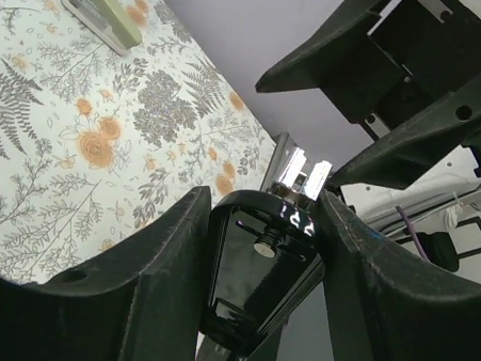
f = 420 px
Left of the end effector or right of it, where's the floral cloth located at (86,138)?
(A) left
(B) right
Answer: A
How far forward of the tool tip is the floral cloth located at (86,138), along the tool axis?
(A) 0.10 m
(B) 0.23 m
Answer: B
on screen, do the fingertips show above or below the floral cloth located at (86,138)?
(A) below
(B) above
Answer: A
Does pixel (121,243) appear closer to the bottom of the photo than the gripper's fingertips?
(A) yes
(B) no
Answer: A
